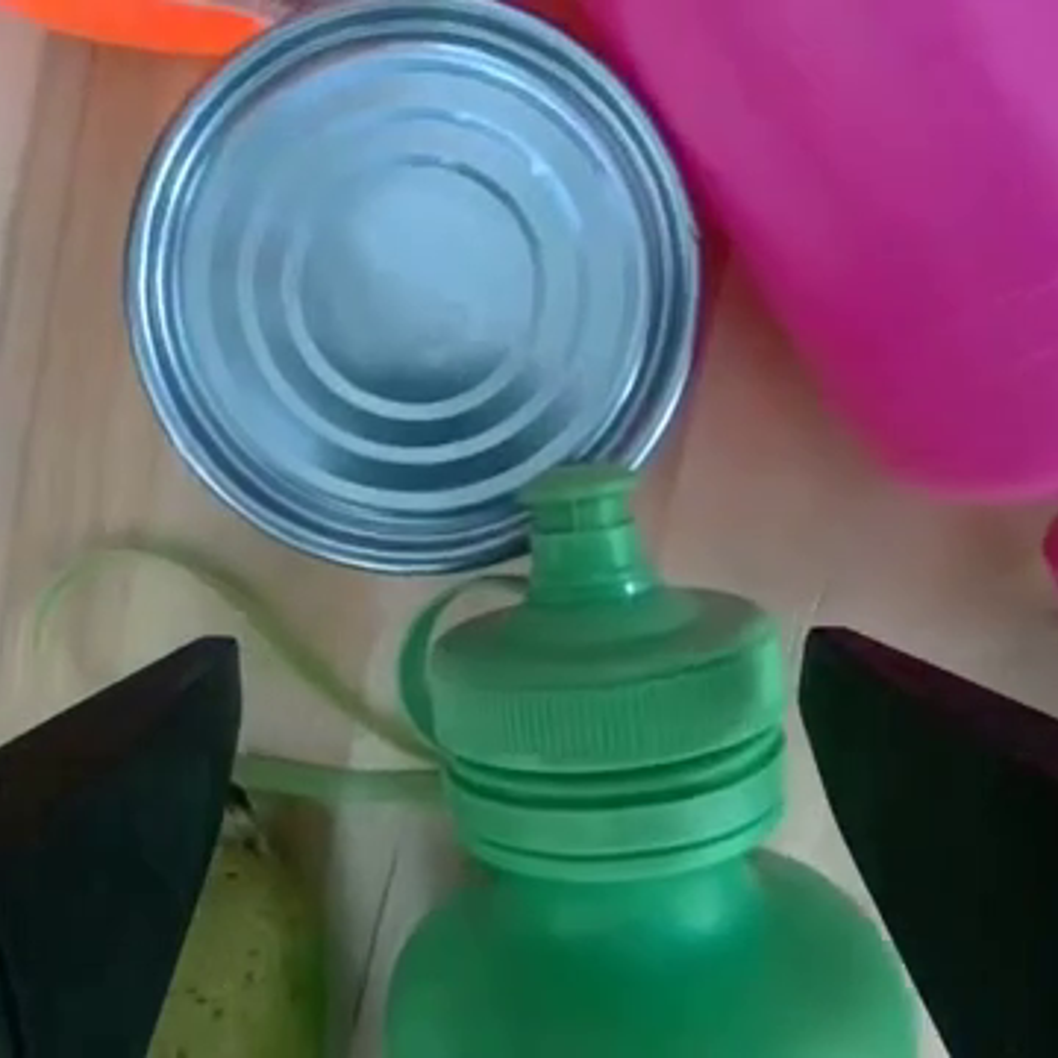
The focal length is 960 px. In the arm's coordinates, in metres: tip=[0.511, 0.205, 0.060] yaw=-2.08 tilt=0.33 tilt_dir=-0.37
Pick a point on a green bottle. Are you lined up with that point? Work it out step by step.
Green bottle: pixel (621, 794)
Spot straight below the gripper: (547, 682)
Error right in the image ≈ 0.009 m
Error up in the image ≈ -0.013 m
Image right, in the arm's axes = (cos(yaw), sin(yaw)) = (cos(-2.08), sin(-2.08)) = (-0.487, -0.873)
Image up, in the arm's axes = (-sin(yaw), cos(yaw)) = (0.873, -0.487)
Move = error right × image right + error up × image up = 0.009 × (-0.487, -0.873) + (-0.013) × (0.873, -0.487) = (-0.016, -0.002) m
New position = tip + move = (0.511, 0.205) + (-0.016, -0.002) = (0.495, 0.203) m
Length of the move = √((-0.016)² + (-0.002)²) = 0.016 m
Lined up (within 0.02 m)? 0.016 < 0.02, so yes
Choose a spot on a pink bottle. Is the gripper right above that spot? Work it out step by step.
Pink bottle: pixel (1047, 236)
Spot straight below the gripper: (547, 682)
Error right in the image ≈ 0.059 m
Error up in the image ≈ 0.052 m
Image right, in the arm's axes = (cos(yaw), sin(yaw)) = (cos(-2.08), sin(-2.08)) = (-0.487, -0.873)
Image up, in the arm's axes = (-sin(yaw), cos(yaw)) = (0.873, -0.487)
Move = error right × image right + error up × image up = 0.059 × (-0.487, -0.873) + 0.052 × (0.873, -0.487) = (0.017, -0.077) m
New position = tip + move = (0.511, 0.205) + (0.017, -0.077) = (0.528, 0.128) m
Length of the move = √(0.017² + (-0.077)²) = 0.079 m
Lined up (within 0.02 m)? 0.079 ≥ 0.02, so no
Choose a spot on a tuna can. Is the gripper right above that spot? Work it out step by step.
Tuna can: pixel (415, 280)
Spot straight below the gripper: (547, 682)
Error right in the image ≈ -0.018 m
Error up in the image ≈ 0.052 m
Image right, in the arm's axes = (cos(yaw), sin(yaw)) = (cos(-2.08), sin(-2.08)) = (-0.487, -0.873)
Image up, in the arm's axes = (-sin(yaw), cos(yaw)) = (0.873, -0.487)
Move = error right × image right + error up × image up = -0.018 × (-0.487, -0.873) + 0.052 × (0.873, -0.487) = (0.054, -0.010) m
New position = tip + move = (0.511, 0.205) + (0.054, -0.010) = (0.565, 0.195) m
Length of the move = √(0.054² + (-0.010)²) = 0.055 m
Lined up (within 0.02 m)? 0.055 ≥ 0.02, so no
